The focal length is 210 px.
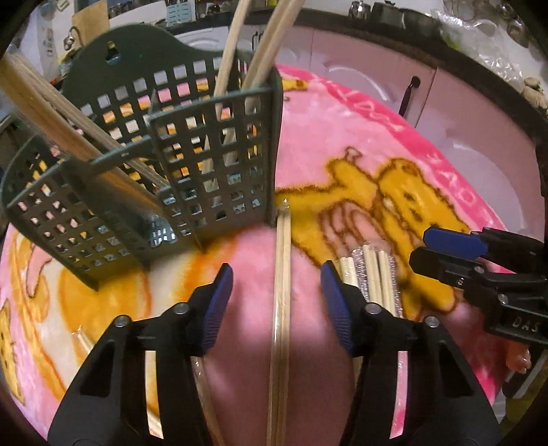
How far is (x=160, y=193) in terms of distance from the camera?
104 millimetres

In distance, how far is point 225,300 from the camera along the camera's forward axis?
10.2 cm

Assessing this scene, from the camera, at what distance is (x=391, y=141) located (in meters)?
0.253

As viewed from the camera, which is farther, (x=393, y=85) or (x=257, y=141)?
(x=393, y=85)

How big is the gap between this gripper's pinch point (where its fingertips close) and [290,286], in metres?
0.019

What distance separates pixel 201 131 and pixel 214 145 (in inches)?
0.45

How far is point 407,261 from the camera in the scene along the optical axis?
0.150 m

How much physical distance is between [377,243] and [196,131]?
0.507ft

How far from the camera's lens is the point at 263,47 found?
72 mm

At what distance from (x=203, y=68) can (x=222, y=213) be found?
0.110 meters

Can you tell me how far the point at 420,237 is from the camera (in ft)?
0.538

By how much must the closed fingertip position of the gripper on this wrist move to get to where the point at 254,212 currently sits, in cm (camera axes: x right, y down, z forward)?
(-1.4, -3.9, 2.6)

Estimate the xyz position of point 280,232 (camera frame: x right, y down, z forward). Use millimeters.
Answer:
(5, 11, 160)

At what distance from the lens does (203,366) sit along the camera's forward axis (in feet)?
0.341

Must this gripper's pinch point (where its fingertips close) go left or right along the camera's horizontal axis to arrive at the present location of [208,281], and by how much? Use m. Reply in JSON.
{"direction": "left", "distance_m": 0.046}

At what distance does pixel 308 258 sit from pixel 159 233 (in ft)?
0.366

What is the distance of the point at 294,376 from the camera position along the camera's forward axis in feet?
0.338

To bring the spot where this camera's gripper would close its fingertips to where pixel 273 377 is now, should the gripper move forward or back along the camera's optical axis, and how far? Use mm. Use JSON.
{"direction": "back", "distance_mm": 29}

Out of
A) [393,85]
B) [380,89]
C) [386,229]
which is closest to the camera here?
[386,229]

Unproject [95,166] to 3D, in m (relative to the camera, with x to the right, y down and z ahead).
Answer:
(-0.084, -0.024, 0.070)

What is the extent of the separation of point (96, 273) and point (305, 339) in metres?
0.166

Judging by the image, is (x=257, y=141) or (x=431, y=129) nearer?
(x=257, y=141)

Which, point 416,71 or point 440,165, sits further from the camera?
point 416,71

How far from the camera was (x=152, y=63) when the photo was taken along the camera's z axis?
9.6cm

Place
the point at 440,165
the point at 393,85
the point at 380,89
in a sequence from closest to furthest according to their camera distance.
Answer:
the point at 440,165 → the point at 393,85 → the point at 380,89

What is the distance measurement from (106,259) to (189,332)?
0.352ft

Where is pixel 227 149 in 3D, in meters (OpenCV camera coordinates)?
(-0.024, -0.036, 0.104)
